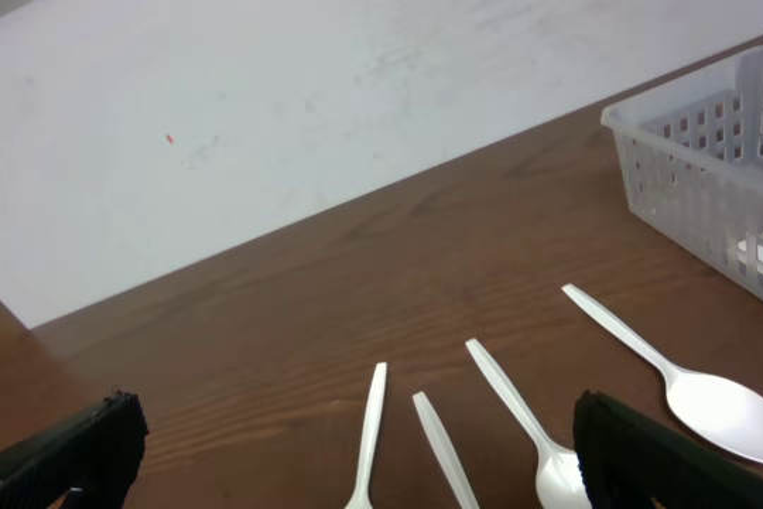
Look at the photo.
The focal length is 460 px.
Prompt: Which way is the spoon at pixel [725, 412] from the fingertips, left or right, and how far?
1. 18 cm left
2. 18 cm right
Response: 2

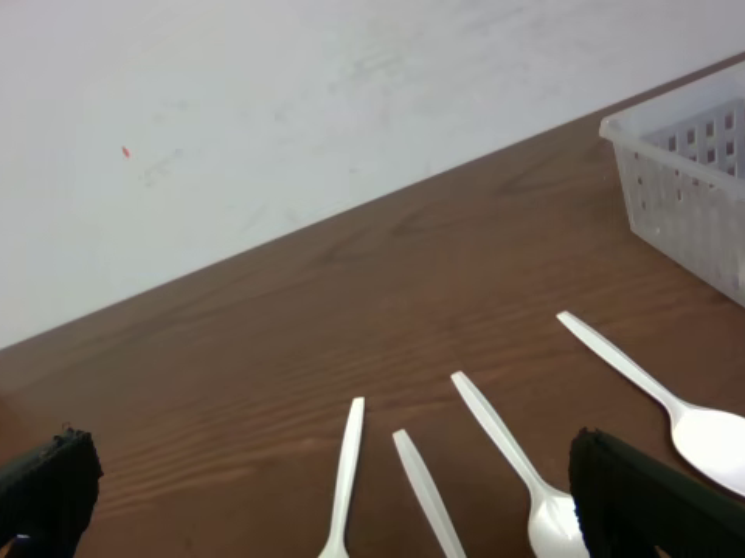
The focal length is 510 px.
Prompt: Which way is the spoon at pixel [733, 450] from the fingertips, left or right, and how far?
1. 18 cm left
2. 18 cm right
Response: 2

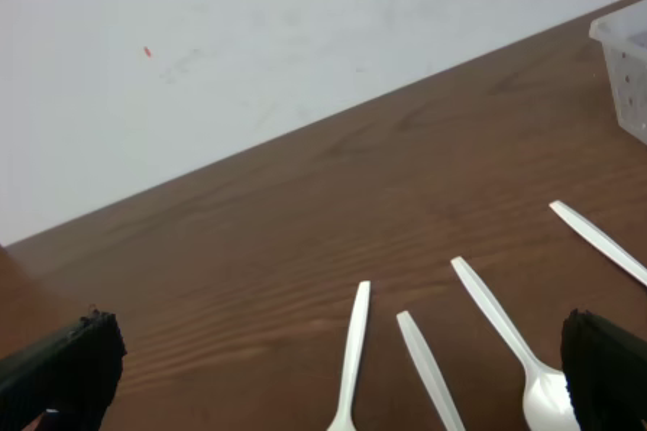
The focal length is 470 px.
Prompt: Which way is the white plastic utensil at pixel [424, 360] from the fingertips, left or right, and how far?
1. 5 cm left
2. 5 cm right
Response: 2

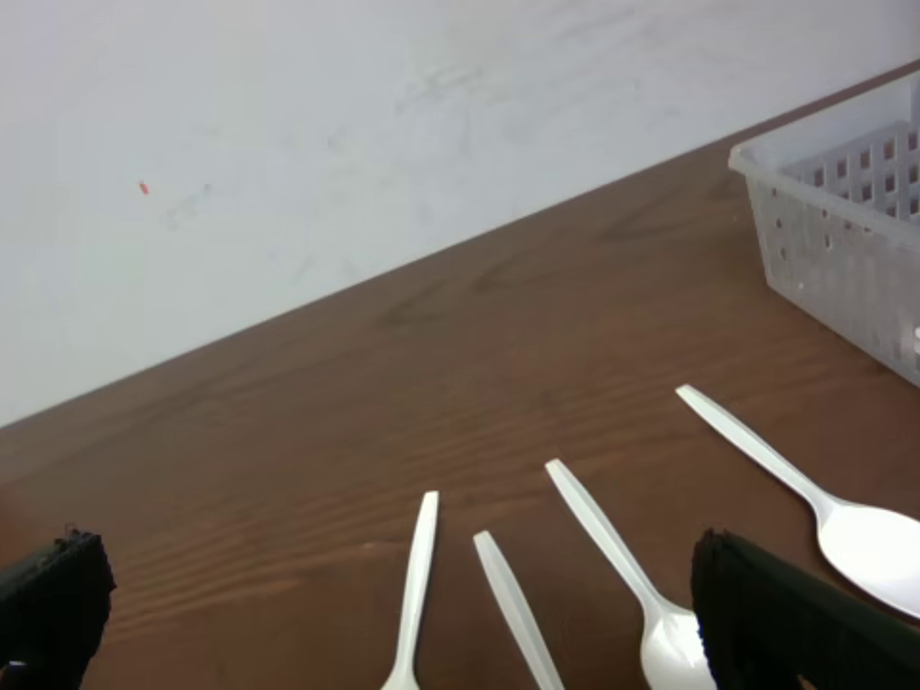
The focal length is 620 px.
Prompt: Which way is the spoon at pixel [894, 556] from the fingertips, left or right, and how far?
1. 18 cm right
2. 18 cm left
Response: 1

